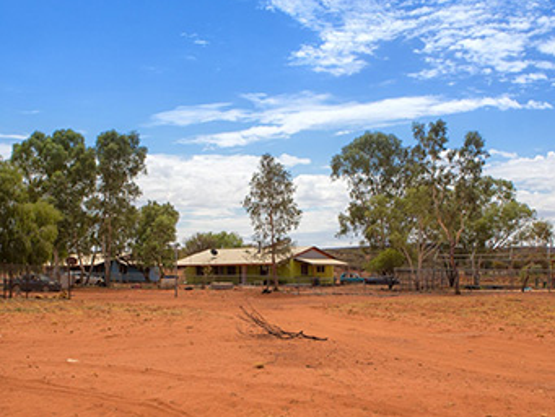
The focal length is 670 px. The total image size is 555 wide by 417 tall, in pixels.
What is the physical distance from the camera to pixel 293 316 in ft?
82.6

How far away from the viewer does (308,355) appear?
13.4 metres

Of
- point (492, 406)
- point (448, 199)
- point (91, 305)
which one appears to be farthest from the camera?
point (448, 199)

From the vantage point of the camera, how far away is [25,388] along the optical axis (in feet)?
32.3

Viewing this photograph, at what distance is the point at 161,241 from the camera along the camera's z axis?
68.1 m

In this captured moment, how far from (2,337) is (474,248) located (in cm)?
5517

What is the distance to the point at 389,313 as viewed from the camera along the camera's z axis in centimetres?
2648

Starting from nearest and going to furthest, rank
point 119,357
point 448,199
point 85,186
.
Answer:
point 119,357
point 448,199
point 85,186

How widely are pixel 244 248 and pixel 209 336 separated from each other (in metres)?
55.1

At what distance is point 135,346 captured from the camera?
1523 centimetres

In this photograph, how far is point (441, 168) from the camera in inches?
1896

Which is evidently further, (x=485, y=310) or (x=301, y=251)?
(x=301, y=251)

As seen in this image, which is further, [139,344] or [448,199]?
[448,199]

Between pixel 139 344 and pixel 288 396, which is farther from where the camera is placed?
pixel 139 344

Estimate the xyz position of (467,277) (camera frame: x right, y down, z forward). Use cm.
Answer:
(1834, 668, 6505)

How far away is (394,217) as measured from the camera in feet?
191

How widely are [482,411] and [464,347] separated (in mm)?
6757

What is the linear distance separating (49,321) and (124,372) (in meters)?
10.5

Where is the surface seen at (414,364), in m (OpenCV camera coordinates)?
(2.57, 2.93, 12.67)

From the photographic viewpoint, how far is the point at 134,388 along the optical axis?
9.99 meters

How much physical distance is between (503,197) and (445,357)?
5941 cm

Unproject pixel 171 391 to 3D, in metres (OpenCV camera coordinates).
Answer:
(-1.55, 2.68, 9.76)

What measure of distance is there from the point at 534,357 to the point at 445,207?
35566 millimetres
